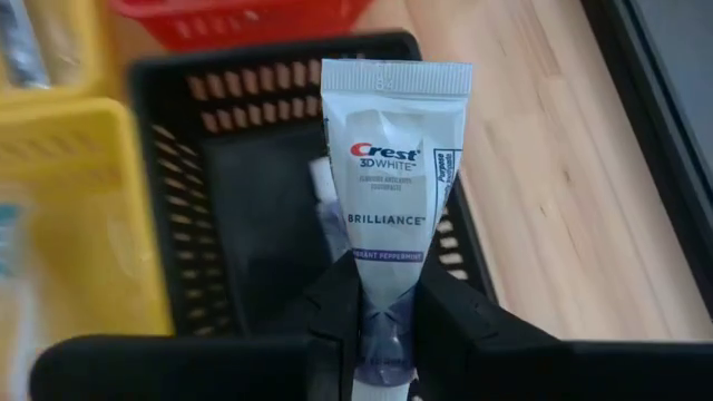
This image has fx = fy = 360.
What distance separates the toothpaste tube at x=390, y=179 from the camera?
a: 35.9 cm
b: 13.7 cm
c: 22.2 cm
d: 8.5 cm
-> d: 8.5 cm
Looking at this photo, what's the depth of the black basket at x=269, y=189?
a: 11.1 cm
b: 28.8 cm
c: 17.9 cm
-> c: 17.9 cm
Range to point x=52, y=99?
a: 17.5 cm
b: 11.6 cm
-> b: 11.6 cm
